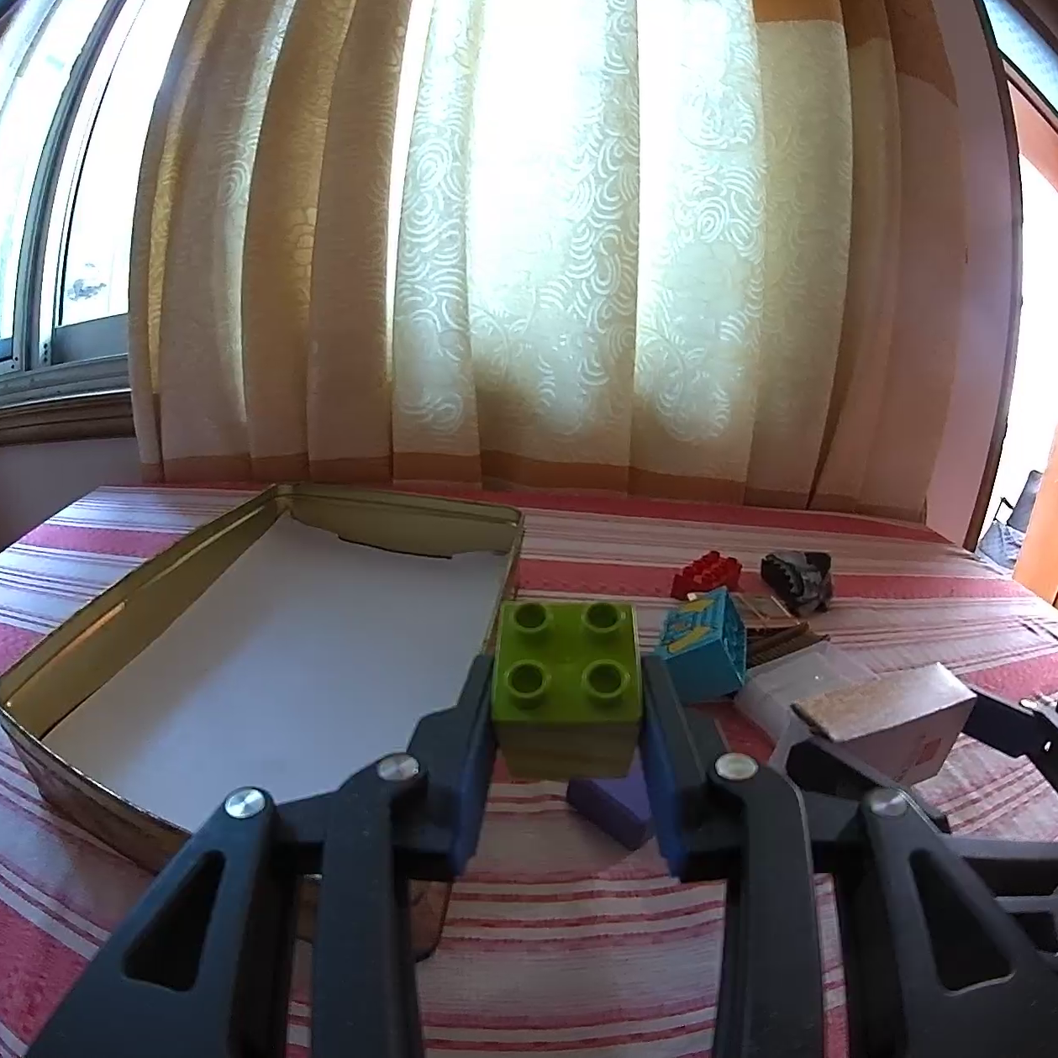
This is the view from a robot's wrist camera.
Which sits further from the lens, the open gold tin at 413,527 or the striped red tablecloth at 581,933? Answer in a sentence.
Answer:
Between the striped red tablecloth at 581,933 and the open gold tin at 413,527, the more distant from the lens is the open gold tin.
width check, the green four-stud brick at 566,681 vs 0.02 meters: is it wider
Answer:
Yes
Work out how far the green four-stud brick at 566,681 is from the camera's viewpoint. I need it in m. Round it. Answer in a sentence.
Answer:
The distance from the camera to the green four-stud brick at 566,681 is 0.10 meters.
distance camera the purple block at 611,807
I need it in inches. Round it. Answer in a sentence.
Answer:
From the viewpoint of this photo, the purple block at 611,807 is 7 inches away.
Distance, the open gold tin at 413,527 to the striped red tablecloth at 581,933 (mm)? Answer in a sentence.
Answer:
Between the open gold tin at 413,527 and the striped red tablecloth at 581,933, the distance is 293 millimeters.
